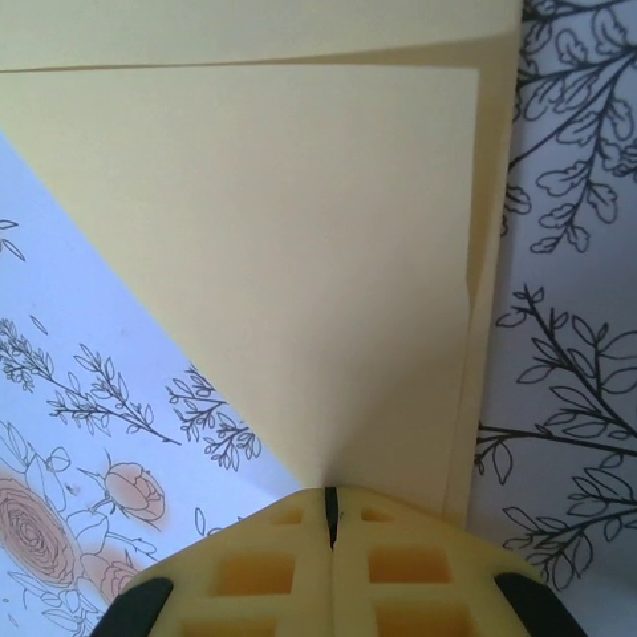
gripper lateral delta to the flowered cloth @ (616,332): 3 cm right
